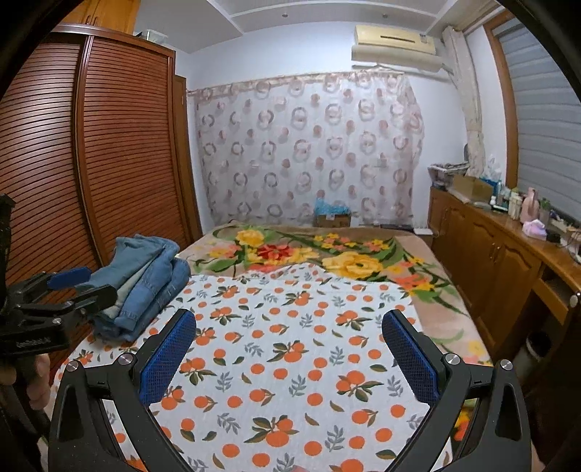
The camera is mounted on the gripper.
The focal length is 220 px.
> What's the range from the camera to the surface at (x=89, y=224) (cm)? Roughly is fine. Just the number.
70
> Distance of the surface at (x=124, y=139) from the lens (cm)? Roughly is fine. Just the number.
82
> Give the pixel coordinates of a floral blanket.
(x=327, y=253)
